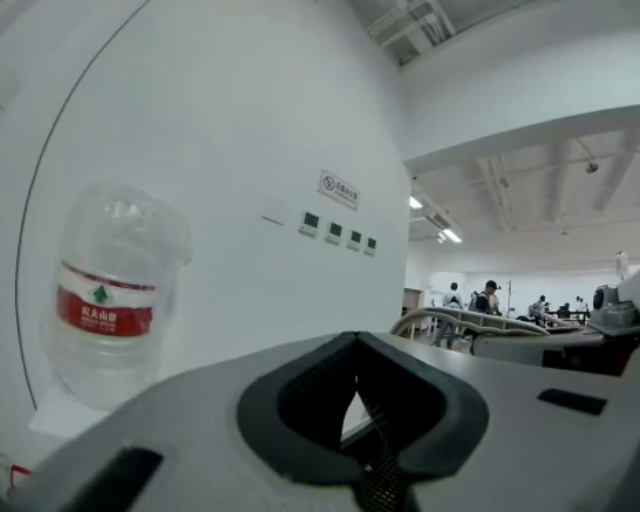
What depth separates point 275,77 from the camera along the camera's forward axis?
2.333ft

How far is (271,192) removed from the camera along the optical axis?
73.7 cm

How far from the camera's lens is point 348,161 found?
980 mm

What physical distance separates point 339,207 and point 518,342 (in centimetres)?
89.1

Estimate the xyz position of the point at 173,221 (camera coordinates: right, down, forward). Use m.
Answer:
(-0.299, -0.063, 0.384)

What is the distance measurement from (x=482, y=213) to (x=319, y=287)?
4.909 m

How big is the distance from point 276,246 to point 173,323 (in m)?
0.412

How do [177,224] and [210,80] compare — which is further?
[210,80]

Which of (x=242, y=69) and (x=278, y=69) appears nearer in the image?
(x=242, y=69)

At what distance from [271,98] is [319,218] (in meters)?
0.550

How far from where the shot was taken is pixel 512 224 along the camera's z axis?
3.782m

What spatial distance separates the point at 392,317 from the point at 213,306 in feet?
3.196

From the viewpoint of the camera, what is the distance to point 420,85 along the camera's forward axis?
4.288 feet

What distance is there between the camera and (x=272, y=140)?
729mm

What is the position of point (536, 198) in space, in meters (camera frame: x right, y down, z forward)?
(4.329, -1.071, 2.740)

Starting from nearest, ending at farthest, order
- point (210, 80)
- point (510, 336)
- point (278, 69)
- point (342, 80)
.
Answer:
point (510, 336)
point (210, 80)
point (278, 69)
point (342, 80)

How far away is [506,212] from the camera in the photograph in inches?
136.72

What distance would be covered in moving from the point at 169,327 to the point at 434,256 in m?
5.543

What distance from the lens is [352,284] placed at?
991 millimetres

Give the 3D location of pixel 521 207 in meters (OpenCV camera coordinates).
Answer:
(4.352, -0.959, 3.186)

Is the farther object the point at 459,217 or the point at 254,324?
the point at 459,217

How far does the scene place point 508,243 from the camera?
153.78 inches

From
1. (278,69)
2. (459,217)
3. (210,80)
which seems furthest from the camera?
(459,217)
